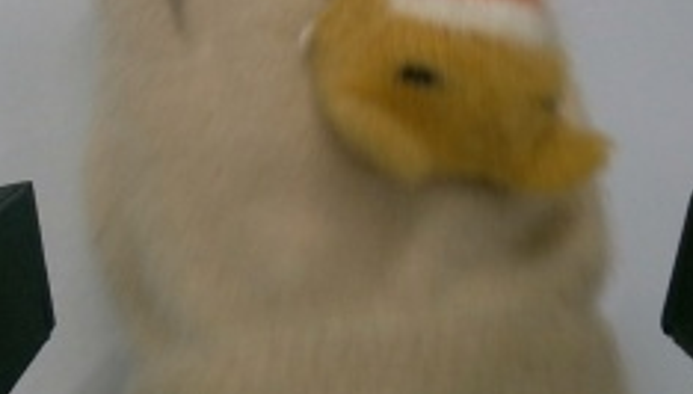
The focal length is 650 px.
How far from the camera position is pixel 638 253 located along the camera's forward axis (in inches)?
6.03

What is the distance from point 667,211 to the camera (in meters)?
0.159

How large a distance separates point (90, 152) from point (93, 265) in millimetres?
25

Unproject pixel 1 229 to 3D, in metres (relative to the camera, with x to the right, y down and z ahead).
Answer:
(-0.041, 0.004, 0.073)

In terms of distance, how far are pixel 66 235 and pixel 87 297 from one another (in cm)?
1.5

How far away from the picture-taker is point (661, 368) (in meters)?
0.142

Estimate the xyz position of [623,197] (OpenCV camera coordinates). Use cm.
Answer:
(6.7, 0.0, 15.9)

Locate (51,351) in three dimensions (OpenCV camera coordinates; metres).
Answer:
(-0.059, 0.031, 0.124)

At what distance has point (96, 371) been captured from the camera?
0.407ft

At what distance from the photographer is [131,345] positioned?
0.127 metres

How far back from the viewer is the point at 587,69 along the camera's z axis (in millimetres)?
174

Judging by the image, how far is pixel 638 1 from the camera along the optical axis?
0.614 feet

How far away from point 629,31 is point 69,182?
0.151 m

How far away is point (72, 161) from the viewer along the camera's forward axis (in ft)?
0.463

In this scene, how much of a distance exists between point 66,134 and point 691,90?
0.159 m

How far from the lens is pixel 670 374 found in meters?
0.142
